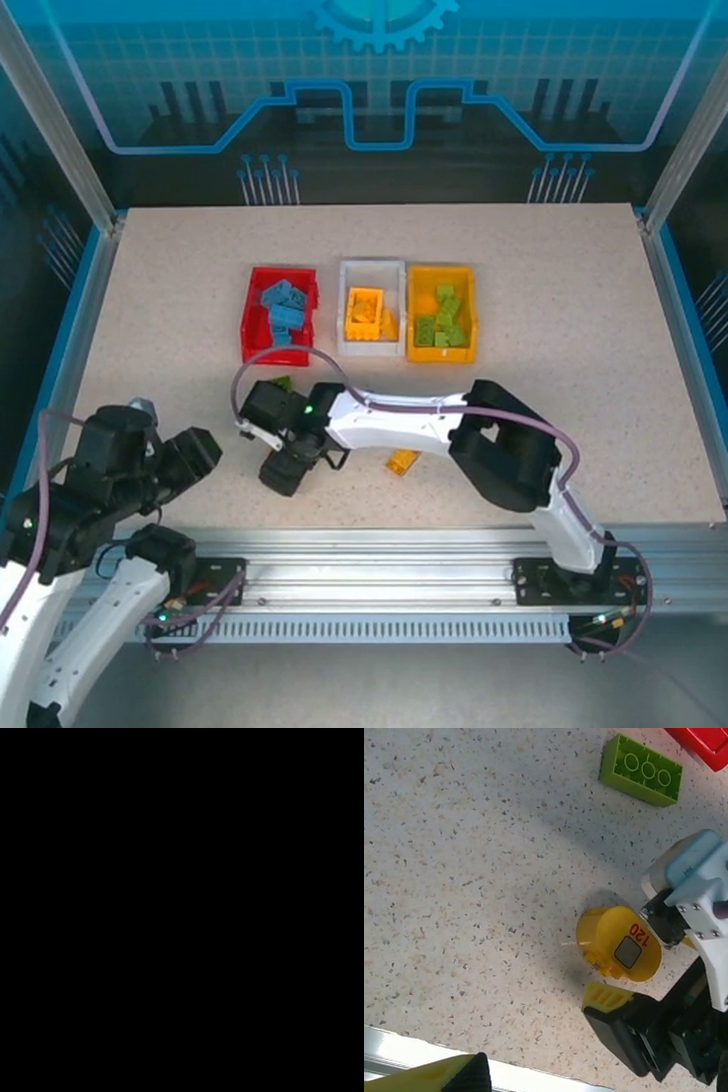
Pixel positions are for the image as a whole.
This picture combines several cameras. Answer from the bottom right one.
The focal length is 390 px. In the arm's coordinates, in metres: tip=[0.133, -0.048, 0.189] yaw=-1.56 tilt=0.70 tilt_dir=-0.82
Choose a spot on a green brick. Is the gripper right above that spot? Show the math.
Green brick: at (641, 770)
Where the gripper would land: (457, 981)
Gap right in the picture ≈ 0.132 m
Gap up in the picture ≈ 0.154 m
Picture right, in the arm's axes = (cos(yaw), sin(yaw)) = (cos(-1.56), sin(-1.56)) = (0.011, -1.000)
Picture up, in the arm's axes = (-sin(yaw), cos(yaw)) = (1.000, 0.011)
Move = gap right × picture right + gap up × picture up = 0.132 × (0.011, -1.000) + 0.154 × (1.000, 0.011) = (0.155, -0.130) m
Target = tip + move = (0.133, -0.048) + (0.155, -0.130) = (0.288, -0.178) m
Length of the move = √(0.155² + (-0.130)²) = 0.202 m
Lined up (within 0.02 m)? 0.202 ≥ 0.02, so no
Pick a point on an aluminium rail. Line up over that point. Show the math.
Aluminium rail: at (392, 1047)
Where the gripper would land: (457, 981)
Gap right in the picture ≈ -0.038 m
Gap up in the picture ≈ -0.039 m
Picture right, in the arm's axes = (cos(yaw), sin(yaw)) = (cos(-1.56), sin(-1.56)) = (0.011, -1.000)
Picture up, in the arm's axes = (-sin(yaw), cos(yaw)) = (1.000, 0.011)
Move = gap right × picture right + gap up × picture up = -0.038 × (0.011, -1.000) + (-0.039) × (1.000, 0.011) = (-0.039, 0.038) m
Target = tip + move = (0.133, -0.048) + (-0.039, 0.038) = (0.094, -0.010) m
Length of the move = √((-0.039)² + 0.038²) = 0.054 m
Lined up before the move (within 0.02 m)? 0.054 ≥ 0.02, so no
